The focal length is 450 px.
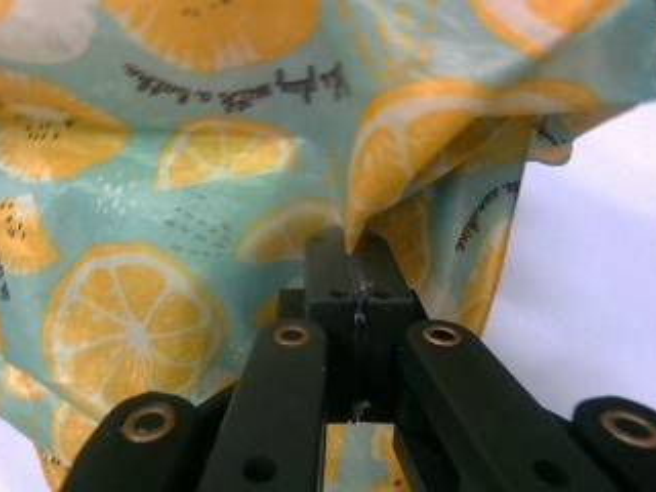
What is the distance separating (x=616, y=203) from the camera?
256 millimetres

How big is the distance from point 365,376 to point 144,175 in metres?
0.083

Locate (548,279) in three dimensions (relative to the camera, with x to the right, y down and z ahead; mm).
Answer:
(111, 17, 233)

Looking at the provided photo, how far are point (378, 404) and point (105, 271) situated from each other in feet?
0.231

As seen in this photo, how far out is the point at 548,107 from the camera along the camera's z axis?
0.276 feet

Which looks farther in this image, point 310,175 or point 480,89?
point 310,175

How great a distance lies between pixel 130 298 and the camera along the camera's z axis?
4.14 inches

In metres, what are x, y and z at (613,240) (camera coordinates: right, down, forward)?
(0.149, -0.003, 0.243)

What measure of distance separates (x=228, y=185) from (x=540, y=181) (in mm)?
212

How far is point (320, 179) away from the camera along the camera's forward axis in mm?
110

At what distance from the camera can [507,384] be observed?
6.2 cm

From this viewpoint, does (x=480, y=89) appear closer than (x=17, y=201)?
Yes

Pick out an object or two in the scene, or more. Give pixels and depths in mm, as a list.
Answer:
- cloth (171,185): 121 mm

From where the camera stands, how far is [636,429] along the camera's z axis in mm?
59

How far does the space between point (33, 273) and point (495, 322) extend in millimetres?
195

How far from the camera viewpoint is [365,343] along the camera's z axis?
0.266 feet

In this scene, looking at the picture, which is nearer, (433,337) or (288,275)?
(433,337)

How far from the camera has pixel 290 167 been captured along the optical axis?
12.3cm
